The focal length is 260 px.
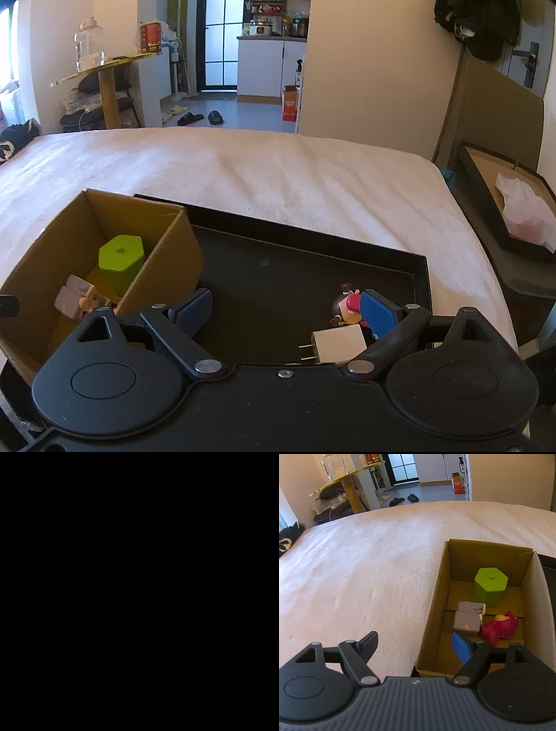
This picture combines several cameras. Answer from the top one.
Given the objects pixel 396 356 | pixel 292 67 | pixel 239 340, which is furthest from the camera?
pixel 292 67

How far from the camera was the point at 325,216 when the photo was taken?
15.31 inches

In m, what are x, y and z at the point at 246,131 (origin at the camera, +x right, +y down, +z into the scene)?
(-0.103, -0.253, 0.637)

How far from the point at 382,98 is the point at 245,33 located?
6.169 feet

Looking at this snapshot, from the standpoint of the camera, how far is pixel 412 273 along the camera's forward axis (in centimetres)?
29.1

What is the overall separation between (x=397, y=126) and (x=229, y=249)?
4.823ft

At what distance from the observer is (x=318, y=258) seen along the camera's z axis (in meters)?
0.307

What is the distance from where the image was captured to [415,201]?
433 mm

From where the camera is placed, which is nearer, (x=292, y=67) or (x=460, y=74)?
(x=460, y=74)

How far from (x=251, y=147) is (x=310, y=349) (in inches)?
18.27

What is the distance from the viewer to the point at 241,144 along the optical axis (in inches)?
22.61

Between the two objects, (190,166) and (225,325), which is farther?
(190,166)

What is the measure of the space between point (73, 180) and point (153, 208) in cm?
43.5

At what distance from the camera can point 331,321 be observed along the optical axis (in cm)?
24.2

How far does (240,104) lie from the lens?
249.1 cm

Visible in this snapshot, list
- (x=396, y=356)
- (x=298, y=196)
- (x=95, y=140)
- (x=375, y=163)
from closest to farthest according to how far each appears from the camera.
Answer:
(x=396, y=356)
(x=298, y=196)
(x=375, y=163)
(x=95, y=140)

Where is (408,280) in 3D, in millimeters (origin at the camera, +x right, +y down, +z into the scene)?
(149, 63, 285)

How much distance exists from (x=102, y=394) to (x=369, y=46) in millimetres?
1583

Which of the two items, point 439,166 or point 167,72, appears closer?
point 439,166

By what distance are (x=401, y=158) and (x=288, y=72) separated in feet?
7.312

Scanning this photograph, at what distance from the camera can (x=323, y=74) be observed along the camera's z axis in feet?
4.180

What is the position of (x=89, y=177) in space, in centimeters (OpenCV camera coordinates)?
(-43.6, -11.3, 44.6)

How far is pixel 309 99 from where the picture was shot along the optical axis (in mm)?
1384
